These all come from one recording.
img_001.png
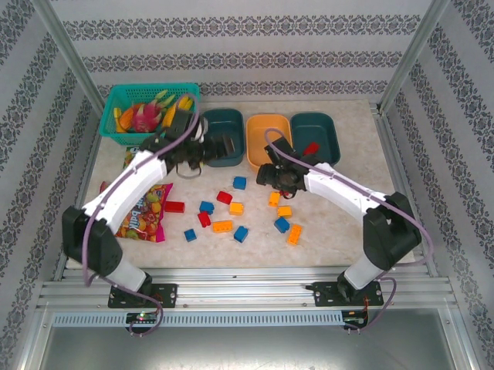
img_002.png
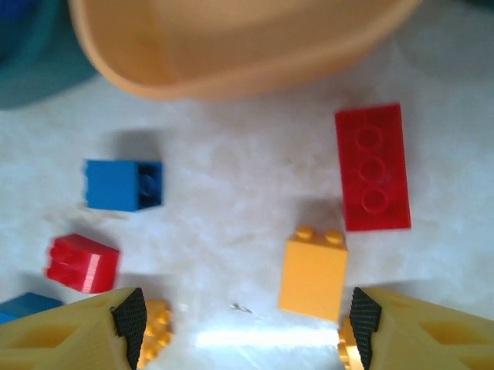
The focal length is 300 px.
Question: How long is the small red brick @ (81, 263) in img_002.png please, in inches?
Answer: 2.1 in

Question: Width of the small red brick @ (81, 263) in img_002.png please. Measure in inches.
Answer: 1.4 in

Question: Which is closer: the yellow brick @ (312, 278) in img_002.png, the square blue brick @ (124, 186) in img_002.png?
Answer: the yellow brick

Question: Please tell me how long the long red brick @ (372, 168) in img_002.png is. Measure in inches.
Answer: 2.5 in

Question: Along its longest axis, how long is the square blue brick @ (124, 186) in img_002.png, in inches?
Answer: 1.9 in

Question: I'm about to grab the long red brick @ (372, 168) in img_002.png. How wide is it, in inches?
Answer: 1.2 in

